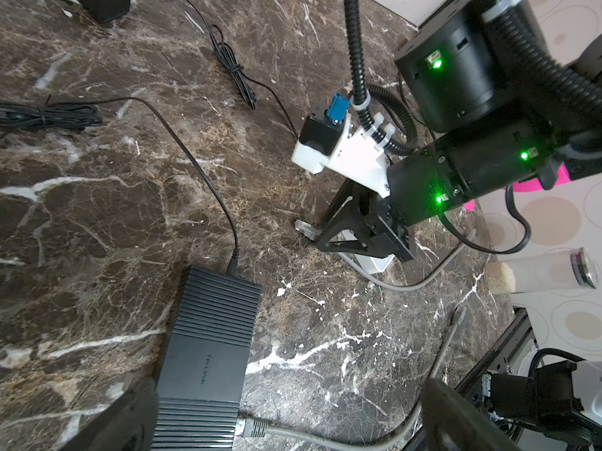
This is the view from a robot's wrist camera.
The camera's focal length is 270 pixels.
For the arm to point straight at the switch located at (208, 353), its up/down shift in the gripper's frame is 80 mm down.
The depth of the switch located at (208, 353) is 210 mm.
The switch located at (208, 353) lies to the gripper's left.
